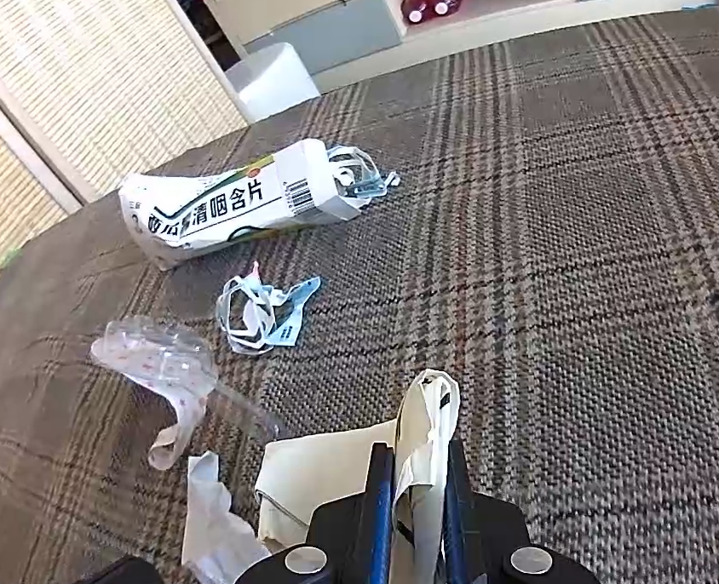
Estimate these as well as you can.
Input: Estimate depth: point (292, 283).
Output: The camera's distance to point (292, 283) comes out to 287 millimeters.
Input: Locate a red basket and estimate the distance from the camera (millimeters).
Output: I don't see the red basket anywhere in the frame.
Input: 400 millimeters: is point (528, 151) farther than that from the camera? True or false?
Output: False
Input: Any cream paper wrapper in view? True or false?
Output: True
